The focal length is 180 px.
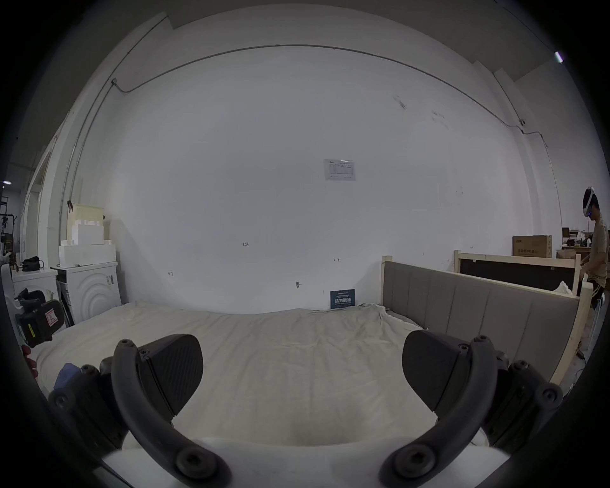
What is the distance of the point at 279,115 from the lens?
1168mm

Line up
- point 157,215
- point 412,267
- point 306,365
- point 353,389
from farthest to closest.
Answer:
point 157,215, point 412,267, point 306,365, point 353,389

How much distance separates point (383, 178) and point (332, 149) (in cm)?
43.6

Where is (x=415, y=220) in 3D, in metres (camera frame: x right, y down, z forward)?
(0.865, -0.190, 1.244)

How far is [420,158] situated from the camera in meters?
1.248

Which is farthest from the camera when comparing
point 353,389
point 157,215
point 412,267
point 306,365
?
point 157,215

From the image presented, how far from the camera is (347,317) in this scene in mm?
979

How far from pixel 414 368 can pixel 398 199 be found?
4.585 feet

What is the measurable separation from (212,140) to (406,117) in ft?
5.665

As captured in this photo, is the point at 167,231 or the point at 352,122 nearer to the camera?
the point at 167,231

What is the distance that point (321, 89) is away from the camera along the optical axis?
46.80 inches

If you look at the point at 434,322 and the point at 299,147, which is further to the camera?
the point at 299,147

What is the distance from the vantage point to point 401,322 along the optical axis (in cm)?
75.4

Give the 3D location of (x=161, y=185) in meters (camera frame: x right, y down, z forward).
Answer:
(-1.165, -0.476, 1.108)

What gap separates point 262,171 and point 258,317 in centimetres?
96.2

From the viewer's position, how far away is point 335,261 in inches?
47.37

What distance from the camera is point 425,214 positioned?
4.105 feet

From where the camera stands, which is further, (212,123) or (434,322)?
(212,123)

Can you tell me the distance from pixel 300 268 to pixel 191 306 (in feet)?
2.891

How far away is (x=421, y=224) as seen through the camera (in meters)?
1.248

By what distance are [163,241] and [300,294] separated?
1.117m

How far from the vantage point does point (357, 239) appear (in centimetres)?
121.3

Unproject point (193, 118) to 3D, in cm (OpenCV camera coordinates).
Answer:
(-97.1, -109.8, 111.4)
